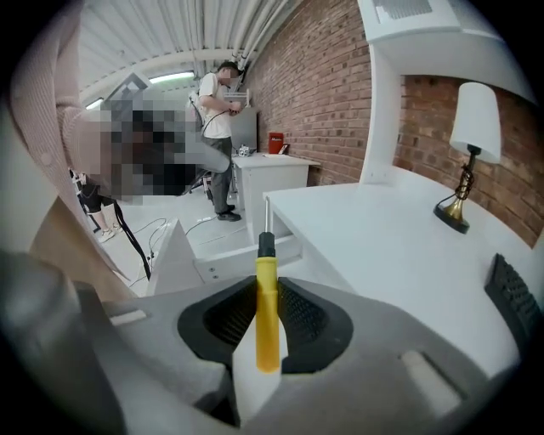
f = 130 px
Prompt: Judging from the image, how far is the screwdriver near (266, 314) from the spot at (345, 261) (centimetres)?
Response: About 9.5 centimetres

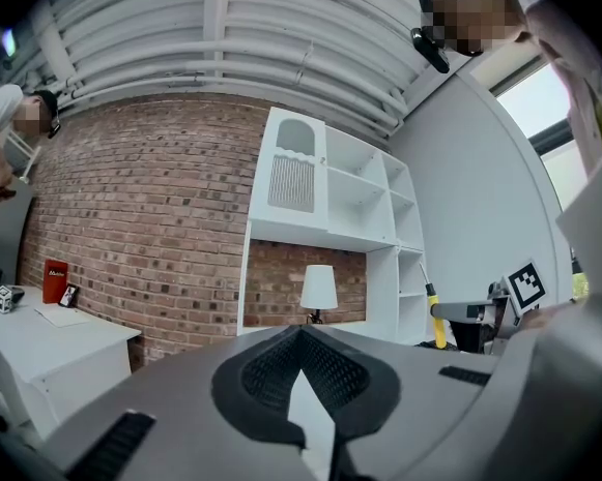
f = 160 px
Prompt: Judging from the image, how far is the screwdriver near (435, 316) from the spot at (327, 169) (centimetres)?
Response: About 69.1 centimetres

